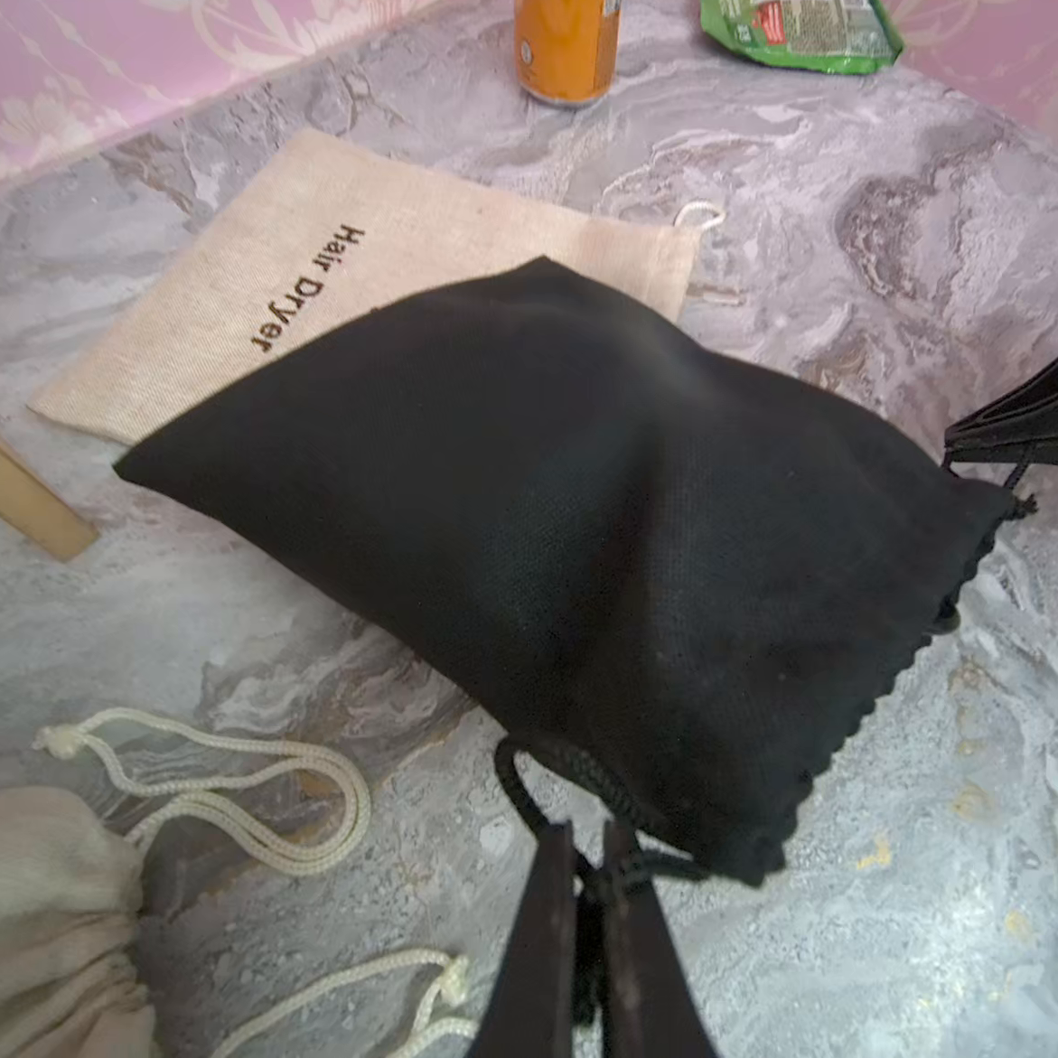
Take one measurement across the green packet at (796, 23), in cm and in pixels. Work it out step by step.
True size ≈ 14.5 cm
Edges: (701, 23), (891, 23)
Size in the image = 891 - 701 = 190 px
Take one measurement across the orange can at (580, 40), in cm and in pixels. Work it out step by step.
True size ≈ 6.2 cm
Edges: (515, 40), (616, 40)
Size in the image = 616 - 515 = 101 px
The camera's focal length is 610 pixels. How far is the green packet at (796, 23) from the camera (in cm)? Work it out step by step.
Distance from the camera = focal length × true size / size in the image = 610 × 14.5 / 190 = 46.6 cm
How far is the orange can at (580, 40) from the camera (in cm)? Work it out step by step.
Distance from the camera = focal length × true size / size in the image = 610 × 6.2 / 101 = 37.4 cm
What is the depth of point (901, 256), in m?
0.361
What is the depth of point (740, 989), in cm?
18.4
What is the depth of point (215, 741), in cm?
19.9
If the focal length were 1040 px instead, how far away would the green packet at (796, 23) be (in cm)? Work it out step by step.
Distance from the camera = focal length × true size / size in the image = 1040 × 14.5 / 190 = 79.4 cm
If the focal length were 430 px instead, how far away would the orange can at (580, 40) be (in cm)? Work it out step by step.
Distance from the camera = focal length × true size / size in the image = 430 × 6.2 / 101 = 26.4 cm
